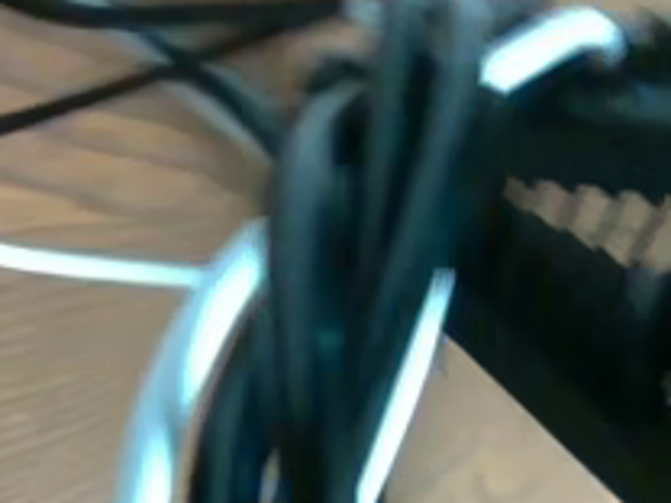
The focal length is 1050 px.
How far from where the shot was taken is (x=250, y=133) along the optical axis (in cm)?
44.3

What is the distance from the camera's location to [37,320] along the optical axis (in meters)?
0.305

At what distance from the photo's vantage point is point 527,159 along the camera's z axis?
0.125 metres

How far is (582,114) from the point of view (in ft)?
0.394

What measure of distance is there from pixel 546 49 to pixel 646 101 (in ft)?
0.044

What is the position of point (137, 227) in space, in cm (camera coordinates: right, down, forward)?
(-6.9, -0.8, 35.9)

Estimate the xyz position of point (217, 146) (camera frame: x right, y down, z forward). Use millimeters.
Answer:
(-48, -41, 416)

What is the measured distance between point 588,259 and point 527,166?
27 millimetres

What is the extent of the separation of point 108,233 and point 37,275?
1.58 inches

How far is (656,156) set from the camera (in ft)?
0.385

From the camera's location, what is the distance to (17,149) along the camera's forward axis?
307 mm

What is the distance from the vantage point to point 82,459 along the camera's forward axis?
315mm

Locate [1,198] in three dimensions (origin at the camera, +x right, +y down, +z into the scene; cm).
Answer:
(-9.7, -1.5, 29.7)

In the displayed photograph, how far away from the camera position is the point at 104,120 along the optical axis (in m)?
0.349

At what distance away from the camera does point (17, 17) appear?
31.3 centimetres
